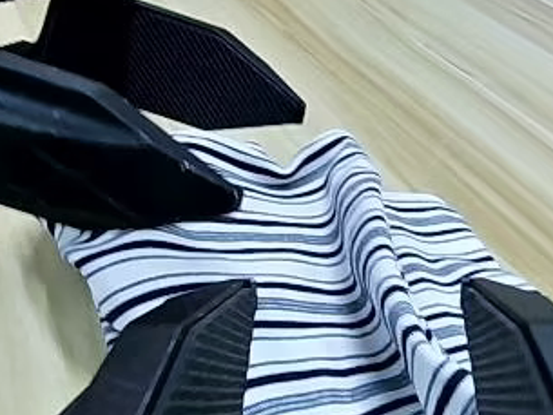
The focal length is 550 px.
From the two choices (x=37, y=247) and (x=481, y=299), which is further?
(x=37, y=247)

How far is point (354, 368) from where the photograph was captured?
191mm

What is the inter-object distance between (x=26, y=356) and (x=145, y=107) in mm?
93

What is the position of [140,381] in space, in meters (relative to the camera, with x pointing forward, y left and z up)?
(0.068, 0.016, -0.021)

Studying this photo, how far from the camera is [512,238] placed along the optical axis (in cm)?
27.0

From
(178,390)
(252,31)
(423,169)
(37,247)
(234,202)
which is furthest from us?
(252,31)

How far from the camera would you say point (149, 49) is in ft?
0.579

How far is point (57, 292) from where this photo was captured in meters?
0.222

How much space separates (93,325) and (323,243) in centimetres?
9.6

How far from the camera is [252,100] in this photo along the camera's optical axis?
173 millimetres

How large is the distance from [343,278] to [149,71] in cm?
10.6

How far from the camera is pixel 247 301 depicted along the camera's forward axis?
98 mm

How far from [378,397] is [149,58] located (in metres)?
0.130

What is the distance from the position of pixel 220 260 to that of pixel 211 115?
7.2cm

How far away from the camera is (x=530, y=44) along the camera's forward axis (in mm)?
518

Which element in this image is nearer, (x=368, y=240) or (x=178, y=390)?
(x=178, y=390)

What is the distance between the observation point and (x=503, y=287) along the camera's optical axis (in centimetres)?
8.9

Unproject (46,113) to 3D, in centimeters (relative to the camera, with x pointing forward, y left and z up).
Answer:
(11.4, 4.2, 1.7)

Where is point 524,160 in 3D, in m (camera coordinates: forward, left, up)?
(0.337, -0.159, 0.031)

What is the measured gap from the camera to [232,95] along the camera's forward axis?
174 mm

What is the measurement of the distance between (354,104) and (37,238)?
0.216 metres

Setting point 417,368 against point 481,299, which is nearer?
point 481,299

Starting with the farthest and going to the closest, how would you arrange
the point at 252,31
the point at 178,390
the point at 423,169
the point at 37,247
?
the point at 252,31, the point at 423,169, the point at 37,247, the point at 178,390
